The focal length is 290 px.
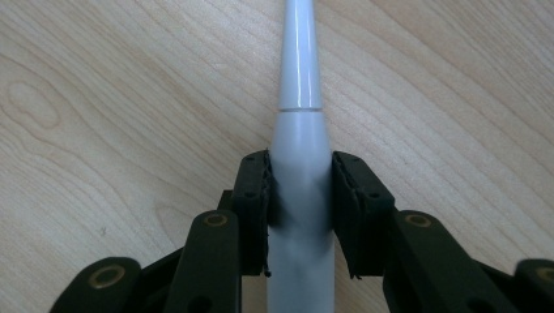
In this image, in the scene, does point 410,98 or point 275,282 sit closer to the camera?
point 275,282

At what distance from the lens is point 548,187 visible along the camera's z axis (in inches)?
4.41

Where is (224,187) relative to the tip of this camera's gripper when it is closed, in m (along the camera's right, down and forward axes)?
(-0.030, 0.006, 0.004)

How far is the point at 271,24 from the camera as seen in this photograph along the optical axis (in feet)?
0.36

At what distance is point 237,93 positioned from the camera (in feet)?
0.37

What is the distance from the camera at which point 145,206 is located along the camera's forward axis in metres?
0.12

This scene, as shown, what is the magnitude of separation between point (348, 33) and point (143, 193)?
10.5cm

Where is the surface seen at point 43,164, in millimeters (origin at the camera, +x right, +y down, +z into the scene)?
(-98, 4, 118)

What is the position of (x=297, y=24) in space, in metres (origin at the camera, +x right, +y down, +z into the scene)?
(0.006, -0.039, 0.084)

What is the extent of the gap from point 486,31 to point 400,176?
0.06m

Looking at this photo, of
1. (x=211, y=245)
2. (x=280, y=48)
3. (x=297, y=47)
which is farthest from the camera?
(x=280, y=48)

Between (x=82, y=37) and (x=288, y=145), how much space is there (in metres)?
0.10

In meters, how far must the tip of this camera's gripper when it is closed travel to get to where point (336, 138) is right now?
0.02

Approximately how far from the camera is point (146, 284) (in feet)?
0.20

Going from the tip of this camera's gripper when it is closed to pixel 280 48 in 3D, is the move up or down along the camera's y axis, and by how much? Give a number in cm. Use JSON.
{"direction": "up", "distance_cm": 4.8}

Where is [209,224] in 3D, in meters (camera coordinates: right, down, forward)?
(-0.016, 0.016, 0.068)

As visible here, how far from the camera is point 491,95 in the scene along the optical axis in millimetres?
109

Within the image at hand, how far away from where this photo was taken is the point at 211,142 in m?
0.12

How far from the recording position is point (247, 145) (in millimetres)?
115

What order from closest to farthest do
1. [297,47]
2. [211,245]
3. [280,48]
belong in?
[211,245] → [297,47] → [280,48]

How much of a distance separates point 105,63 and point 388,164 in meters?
0.12

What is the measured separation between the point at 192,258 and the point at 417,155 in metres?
0.09

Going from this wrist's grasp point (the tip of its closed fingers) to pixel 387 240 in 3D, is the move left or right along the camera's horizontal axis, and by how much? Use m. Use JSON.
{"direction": "right", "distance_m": 0.020}

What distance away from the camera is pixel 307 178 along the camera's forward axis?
0.09m

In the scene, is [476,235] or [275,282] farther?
[476,235]

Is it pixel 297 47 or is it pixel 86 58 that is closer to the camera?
pixel 297 47
